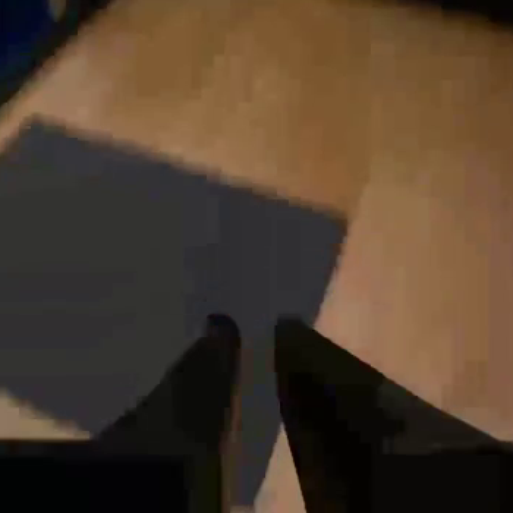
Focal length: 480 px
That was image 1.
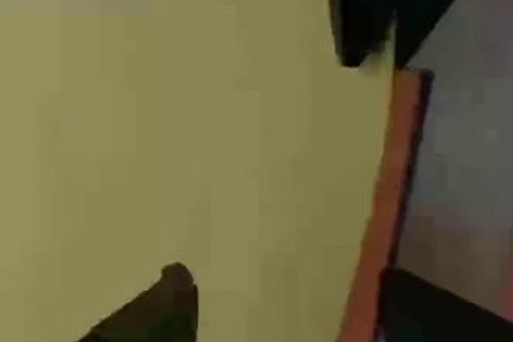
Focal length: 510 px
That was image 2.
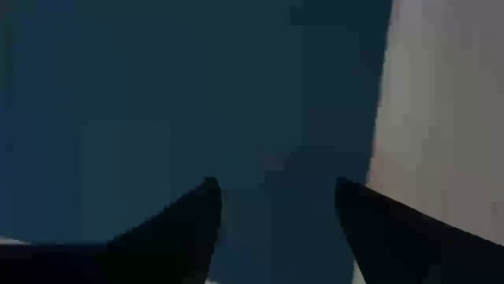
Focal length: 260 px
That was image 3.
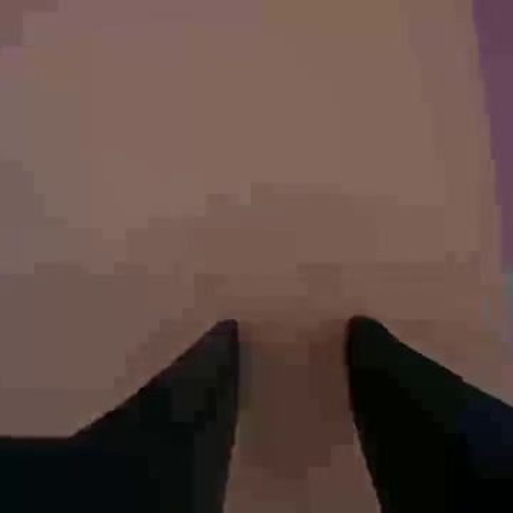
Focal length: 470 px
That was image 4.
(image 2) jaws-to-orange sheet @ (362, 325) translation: right: 0.021 metres, down: 0.017 metres, forward: 0.012 metres
